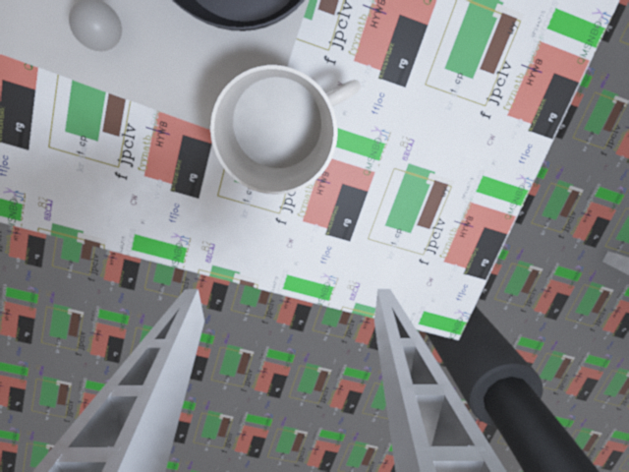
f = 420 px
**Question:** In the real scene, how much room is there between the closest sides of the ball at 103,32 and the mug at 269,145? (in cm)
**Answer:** 10.6

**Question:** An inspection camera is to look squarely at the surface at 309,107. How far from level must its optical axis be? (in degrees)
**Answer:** 90

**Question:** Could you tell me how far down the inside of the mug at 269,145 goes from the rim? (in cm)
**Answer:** 10.6

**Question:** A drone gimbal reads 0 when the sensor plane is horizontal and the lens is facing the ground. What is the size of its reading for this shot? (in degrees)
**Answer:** 19

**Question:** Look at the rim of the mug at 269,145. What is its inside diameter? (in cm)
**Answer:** 8.6

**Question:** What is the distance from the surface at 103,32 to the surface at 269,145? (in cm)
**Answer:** 16.3

